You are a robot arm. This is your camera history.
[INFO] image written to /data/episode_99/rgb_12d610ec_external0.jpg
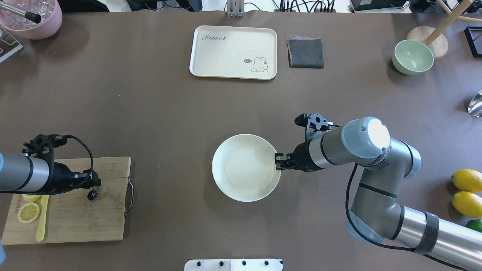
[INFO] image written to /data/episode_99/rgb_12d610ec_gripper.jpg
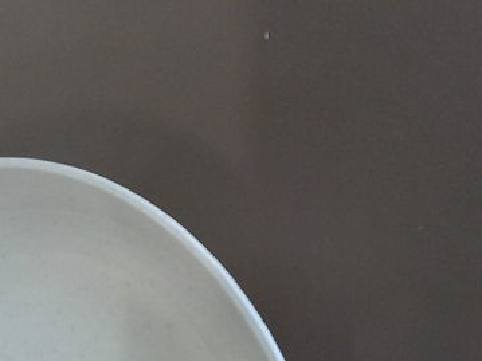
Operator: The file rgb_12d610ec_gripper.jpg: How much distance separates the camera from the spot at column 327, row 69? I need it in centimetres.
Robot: Approx. 20.2 cm
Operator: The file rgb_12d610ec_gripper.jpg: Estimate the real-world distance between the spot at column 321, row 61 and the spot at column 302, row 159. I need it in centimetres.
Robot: Approx. 3.3 cm
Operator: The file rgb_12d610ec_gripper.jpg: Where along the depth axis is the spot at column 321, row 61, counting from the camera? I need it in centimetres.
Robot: Approx. 20.4 cm
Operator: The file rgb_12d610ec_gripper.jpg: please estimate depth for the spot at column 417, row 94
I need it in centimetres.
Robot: Approx. 18.9 cm
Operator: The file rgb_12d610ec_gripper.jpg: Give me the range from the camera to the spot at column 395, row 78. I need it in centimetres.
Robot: Approx. 19.2 cm
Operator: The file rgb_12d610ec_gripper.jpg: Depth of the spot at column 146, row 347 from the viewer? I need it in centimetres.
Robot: Approx. 18.7 cm
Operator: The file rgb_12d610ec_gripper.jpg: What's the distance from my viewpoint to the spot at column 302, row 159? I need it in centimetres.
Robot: Approx. 20.5 cm
